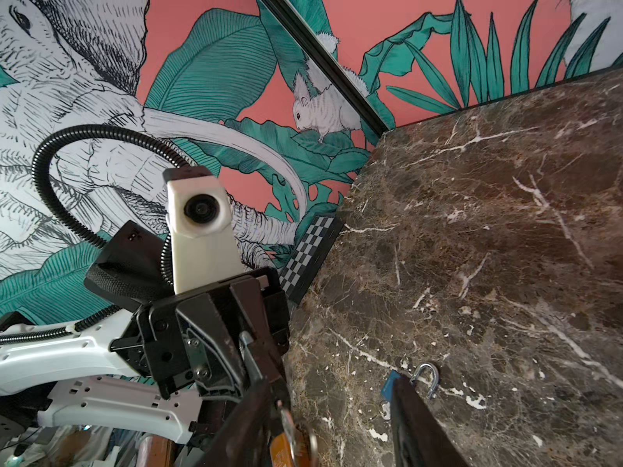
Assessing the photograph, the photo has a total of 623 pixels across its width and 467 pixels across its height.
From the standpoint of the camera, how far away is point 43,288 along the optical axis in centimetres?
60.3

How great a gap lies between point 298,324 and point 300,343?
2.00 inches

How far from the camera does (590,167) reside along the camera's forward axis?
0.990 ft

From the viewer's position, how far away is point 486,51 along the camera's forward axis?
0.470m

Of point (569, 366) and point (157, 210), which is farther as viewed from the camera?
point (157, 210)

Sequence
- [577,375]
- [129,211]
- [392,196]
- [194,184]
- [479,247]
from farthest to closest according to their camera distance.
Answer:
[129,211]
[392,196]
[479,247]
[577,375]
[194,184]

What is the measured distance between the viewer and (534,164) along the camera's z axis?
36.2 centimetres

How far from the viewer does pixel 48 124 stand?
566mm

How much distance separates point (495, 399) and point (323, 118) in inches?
28.92

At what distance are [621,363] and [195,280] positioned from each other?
14.01 inches

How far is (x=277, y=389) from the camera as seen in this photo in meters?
0.122

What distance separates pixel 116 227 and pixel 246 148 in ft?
1.147

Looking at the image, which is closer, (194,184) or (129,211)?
(194,184)

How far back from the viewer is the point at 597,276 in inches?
9.64

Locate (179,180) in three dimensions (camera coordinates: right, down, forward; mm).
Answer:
(-81, -30, 168)

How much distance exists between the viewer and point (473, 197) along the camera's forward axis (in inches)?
16.33

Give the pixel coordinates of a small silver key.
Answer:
(292,428)

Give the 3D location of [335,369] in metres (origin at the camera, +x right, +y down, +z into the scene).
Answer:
(0.044, 0.225, 0.455)
